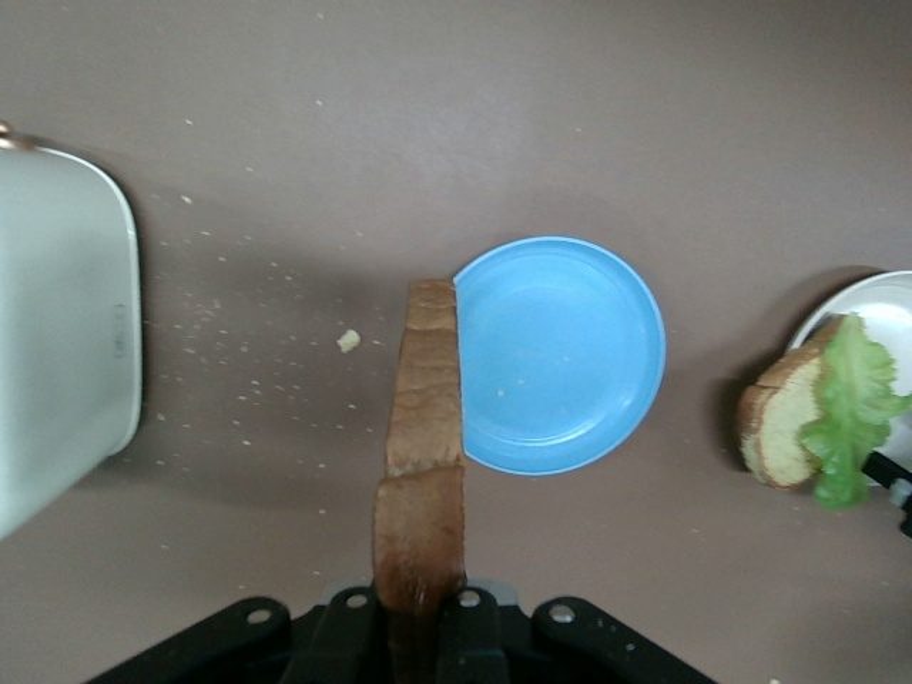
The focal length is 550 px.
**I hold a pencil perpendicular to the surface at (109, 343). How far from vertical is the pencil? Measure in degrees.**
89°

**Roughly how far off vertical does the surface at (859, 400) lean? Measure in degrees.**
86°

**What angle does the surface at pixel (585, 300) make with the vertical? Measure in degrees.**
86°

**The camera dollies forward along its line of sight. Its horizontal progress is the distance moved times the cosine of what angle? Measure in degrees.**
75°

